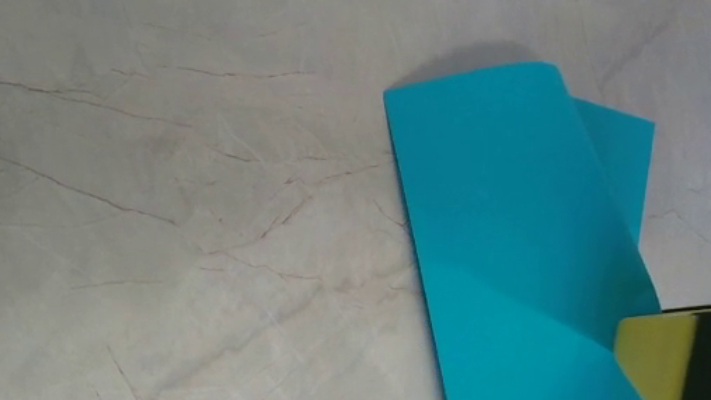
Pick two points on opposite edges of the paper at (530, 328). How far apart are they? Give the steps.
Actual size ≈ 7.7 cm
Edges: (437, 348), (656, 302)
Size in the image = √((656 - 437)² + (348 - 302)²) = 224 px
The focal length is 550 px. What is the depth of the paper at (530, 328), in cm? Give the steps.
Distance from the camera = focal length · actual size / size in the image = 550 · 7.7 / 224 = 18.9 cm
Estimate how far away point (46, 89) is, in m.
0.132
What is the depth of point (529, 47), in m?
0.220
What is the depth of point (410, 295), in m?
0.201
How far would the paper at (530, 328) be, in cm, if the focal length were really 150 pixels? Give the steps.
Distance from the camera = focal length · actual size / size in the image = 150 · 7.7 / 224 = 5.2 cm
